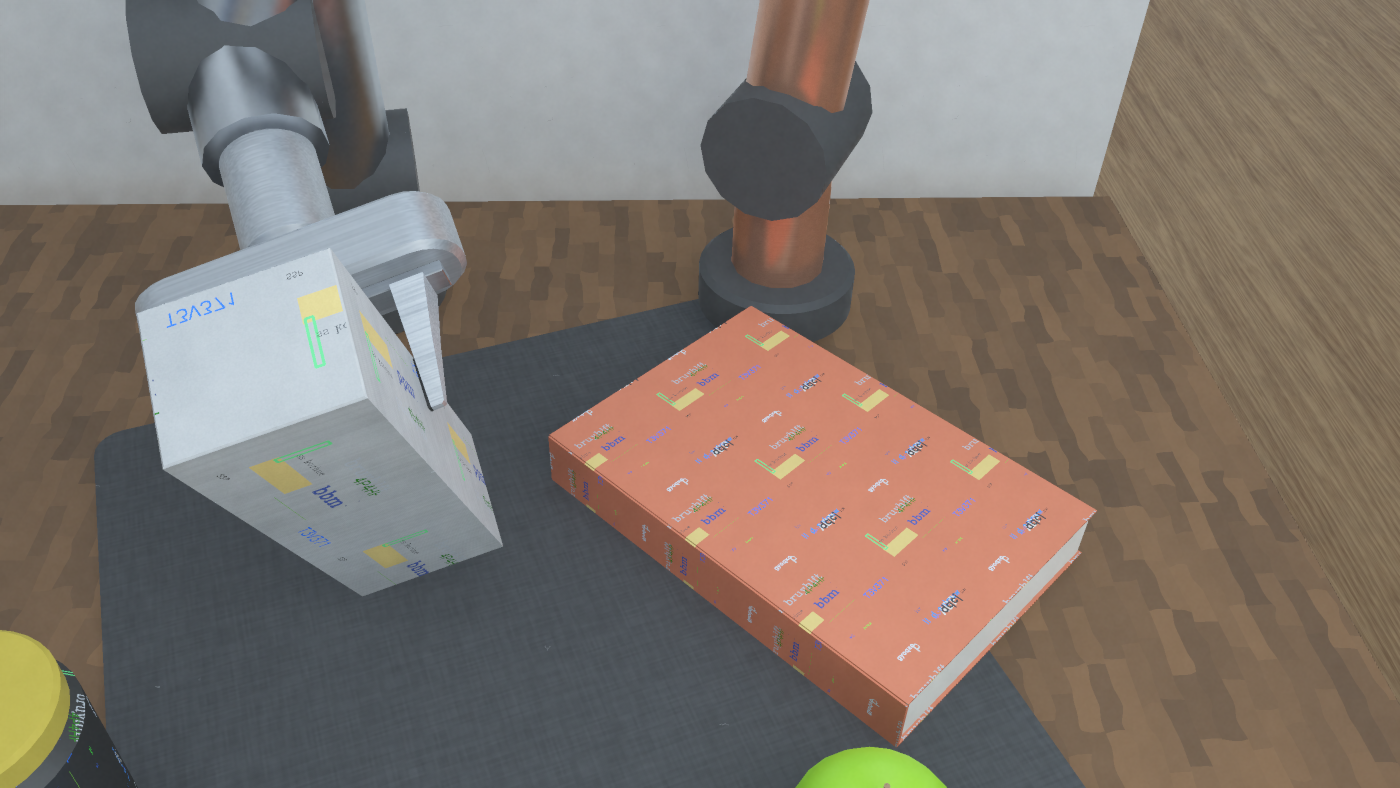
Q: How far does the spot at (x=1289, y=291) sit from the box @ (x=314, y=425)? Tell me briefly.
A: Close to 216.1 centimetres.
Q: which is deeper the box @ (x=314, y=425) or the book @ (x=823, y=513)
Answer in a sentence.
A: That would be the book.
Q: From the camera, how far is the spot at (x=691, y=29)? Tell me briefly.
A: Looks like 87.6 centimetres.
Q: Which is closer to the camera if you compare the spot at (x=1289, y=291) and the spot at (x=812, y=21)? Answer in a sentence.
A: Pretty sure it's the spot at (x=812, y=21).
